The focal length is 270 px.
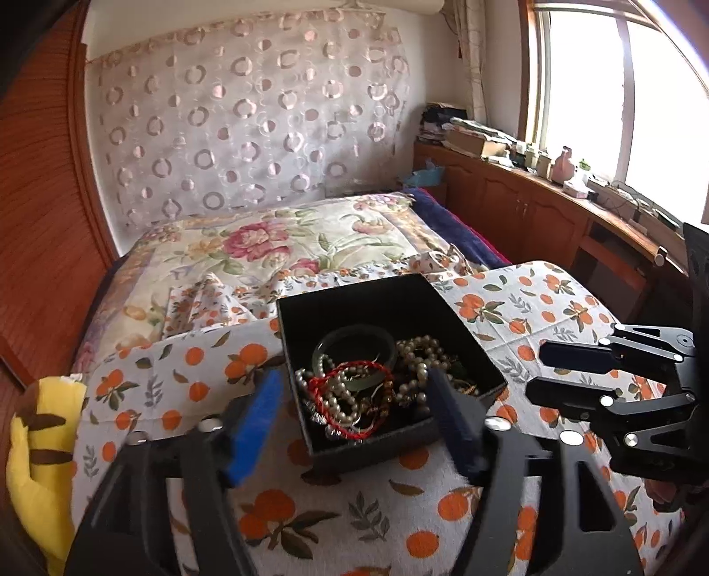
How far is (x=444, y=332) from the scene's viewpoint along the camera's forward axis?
20.9cm

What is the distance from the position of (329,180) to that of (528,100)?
1.61 m

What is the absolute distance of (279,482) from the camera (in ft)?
0.49

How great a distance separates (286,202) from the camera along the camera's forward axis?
1900mm

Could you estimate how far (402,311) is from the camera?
246 mm

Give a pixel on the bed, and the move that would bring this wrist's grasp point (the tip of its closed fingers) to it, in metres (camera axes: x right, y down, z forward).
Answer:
(554, 301), offset (0.267, -0.034, 0.161)

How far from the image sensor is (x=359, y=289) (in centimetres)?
22.4

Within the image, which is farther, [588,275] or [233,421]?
[588,275]

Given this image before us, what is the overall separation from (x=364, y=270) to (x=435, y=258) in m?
0.22

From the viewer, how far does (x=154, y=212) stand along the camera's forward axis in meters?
1.52

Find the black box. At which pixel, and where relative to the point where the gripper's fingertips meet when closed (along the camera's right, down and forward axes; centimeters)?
(368, 306), offset (1.3, -3.1, 10.5)

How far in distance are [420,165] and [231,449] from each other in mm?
2248

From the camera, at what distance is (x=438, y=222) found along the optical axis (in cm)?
111.1

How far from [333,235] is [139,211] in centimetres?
160.8

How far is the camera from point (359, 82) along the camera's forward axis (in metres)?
1.46

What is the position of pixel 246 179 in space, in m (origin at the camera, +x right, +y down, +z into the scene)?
(-0.760, -0.860, 1.680)

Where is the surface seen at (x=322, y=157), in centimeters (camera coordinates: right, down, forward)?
(-23.1, -104.5, 178.2)

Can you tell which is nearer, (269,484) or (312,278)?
(269,484)

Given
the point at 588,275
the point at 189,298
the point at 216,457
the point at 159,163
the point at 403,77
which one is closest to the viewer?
the point at 216,457
